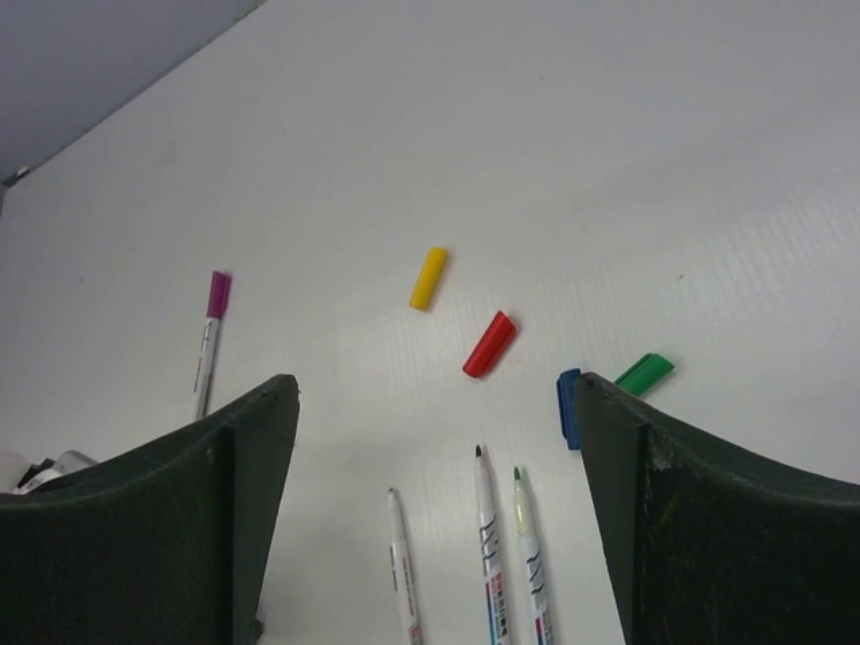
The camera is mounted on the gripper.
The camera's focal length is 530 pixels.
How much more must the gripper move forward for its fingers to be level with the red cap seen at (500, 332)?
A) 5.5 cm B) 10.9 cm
B) 10.9 cm
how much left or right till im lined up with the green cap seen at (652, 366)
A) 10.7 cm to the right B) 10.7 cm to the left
A) 10.7 cm to the right
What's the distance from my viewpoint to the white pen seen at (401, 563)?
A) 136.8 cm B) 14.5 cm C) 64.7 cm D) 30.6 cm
D) 30.6 cm
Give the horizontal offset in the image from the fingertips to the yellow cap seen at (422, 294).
0.9 cm to the left.
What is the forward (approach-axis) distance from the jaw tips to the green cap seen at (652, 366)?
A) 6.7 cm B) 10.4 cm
A) 6.7 cm
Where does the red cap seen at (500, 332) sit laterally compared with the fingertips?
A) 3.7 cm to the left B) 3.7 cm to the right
B) 3.7 cm to the right
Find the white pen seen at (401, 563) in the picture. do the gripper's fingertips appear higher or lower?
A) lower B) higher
B) higher
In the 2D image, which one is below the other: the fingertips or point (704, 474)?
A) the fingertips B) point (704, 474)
B) point (704, 474)
